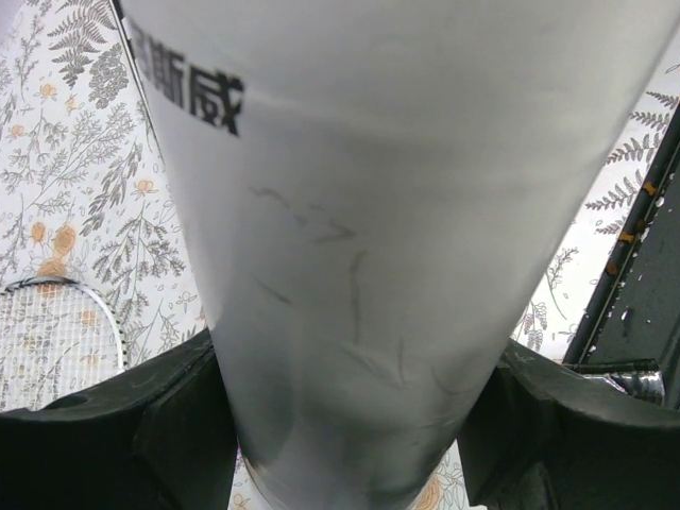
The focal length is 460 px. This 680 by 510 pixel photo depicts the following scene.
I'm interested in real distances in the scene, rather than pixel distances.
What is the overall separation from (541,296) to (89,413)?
31.4cm

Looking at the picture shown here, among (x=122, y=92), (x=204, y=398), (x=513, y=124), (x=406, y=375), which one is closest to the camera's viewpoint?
(x=513, y=124)

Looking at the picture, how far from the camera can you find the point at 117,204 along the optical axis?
1.520 ft

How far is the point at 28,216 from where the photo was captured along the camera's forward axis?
50.1 cm

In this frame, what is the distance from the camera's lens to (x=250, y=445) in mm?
106

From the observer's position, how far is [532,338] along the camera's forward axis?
0.32m

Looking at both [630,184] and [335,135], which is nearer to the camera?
[335,135]

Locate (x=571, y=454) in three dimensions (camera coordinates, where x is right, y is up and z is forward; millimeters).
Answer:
(33, -29, 63)

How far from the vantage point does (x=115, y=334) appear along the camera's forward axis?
1.388 feet

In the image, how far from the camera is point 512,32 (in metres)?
0.04

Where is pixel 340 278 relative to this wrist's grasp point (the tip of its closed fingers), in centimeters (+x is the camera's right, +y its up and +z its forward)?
(-0.6, 1.7, -8.9)

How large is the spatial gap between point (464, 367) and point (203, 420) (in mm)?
56

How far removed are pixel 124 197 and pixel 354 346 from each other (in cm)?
45.5

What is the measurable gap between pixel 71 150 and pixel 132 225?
0.13 meters

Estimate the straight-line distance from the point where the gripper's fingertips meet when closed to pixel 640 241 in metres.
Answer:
0.26

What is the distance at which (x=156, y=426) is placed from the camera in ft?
0.25

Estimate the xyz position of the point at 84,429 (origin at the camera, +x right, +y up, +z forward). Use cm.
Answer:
(-3.1, -2.1, 5.7)

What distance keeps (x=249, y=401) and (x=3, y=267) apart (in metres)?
0.53

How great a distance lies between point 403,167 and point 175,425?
64mm

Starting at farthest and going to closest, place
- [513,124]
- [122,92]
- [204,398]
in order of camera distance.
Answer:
[122,92] > [204,398] > [513,124]

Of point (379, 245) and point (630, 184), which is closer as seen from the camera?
point (379, 245)

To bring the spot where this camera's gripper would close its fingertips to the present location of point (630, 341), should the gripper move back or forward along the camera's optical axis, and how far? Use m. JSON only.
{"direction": "forward", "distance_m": 0.148}

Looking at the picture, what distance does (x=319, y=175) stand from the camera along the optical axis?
0.169 feet

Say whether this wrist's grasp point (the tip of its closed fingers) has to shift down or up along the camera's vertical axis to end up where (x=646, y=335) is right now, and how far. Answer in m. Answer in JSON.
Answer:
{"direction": "down", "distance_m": 0.034}

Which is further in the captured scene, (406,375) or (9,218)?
(9,218)

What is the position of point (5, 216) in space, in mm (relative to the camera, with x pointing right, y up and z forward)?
(-363, 42, 511)

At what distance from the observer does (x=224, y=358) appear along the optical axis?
87 mm
